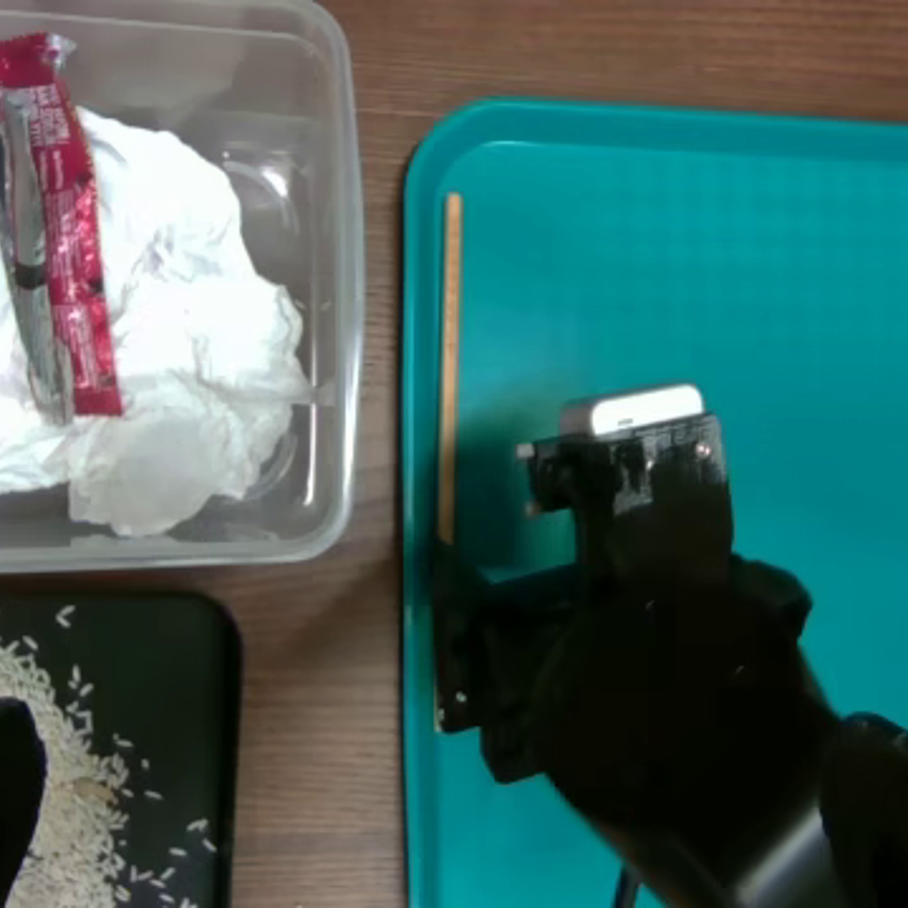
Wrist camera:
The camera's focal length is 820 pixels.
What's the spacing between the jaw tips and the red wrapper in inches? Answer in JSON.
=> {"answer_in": 10.0}
